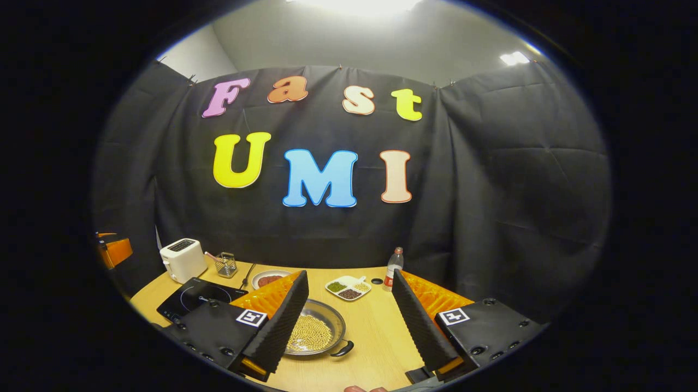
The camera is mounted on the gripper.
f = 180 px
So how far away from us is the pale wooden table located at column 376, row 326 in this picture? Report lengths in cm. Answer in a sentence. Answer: The range from the camera to the pale wooden table located at column 376, row 326 is 39.0 cm.
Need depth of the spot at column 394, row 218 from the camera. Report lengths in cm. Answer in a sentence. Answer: The range from the camera to the spot at column 394, row 218 is 89.3 cm.
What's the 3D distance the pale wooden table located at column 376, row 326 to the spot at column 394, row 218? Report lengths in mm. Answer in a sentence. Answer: The distance from the pale wooden table located at column 376, row 326 to the spot at column 394, row 218 is 618 mm.
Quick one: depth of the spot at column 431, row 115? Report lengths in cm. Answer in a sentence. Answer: From where the picture was taken, the spot at column 431, row 115 is about 90.5 cm away.
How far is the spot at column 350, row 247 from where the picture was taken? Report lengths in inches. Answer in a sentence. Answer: The depth of the spot at column 350, row 247 is 33.5 in.
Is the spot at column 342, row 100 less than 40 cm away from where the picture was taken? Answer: no
